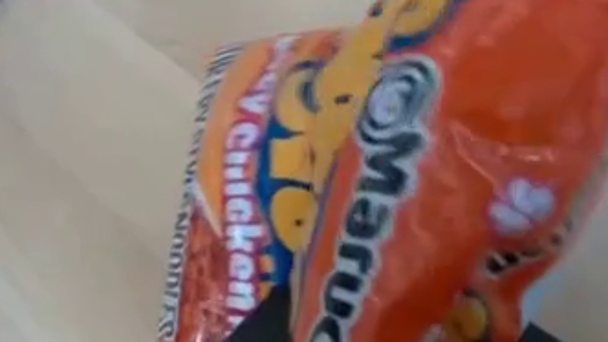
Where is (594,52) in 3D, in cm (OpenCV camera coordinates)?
(3.0, -1.2, 6.3)

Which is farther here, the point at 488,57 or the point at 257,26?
the point at 257,26

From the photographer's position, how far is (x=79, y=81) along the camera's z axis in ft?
0.607

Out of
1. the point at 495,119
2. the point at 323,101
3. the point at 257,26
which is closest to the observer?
the point at 495,119

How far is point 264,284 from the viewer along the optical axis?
0.100 metres

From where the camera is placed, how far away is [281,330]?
84 mm

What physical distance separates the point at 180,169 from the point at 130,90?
0.031 meters

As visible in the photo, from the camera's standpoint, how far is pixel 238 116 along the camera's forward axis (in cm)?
10.9

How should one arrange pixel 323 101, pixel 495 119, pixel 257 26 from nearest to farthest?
1. pixel 495 119
2. pixel 323 101
3. pixel 257 26

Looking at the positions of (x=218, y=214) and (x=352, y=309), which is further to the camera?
(x=218, y=214)

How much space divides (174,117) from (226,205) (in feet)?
0.237

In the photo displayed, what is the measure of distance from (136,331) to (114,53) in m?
0.084

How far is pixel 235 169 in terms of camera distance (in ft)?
0.348

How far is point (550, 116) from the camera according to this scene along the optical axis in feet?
0.204

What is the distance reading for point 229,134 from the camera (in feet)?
0.356

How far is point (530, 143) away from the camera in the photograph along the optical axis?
0.062 meters

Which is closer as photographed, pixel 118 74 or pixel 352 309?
pixel 352 309

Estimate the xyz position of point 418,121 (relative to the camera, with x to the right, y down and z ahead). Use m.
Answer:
(0.012, -0.005, 0.063)

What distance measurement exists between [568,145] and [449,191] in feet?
0.044

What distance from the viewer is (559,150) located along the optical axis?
63 mm

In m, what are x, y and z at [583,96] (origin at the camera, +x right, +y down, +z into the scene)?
(0.029, -0.008, 0.063)

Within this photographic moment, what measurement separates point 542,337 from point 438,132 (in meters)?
0.037

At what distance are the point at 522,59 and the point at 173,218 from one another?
4.74 inches
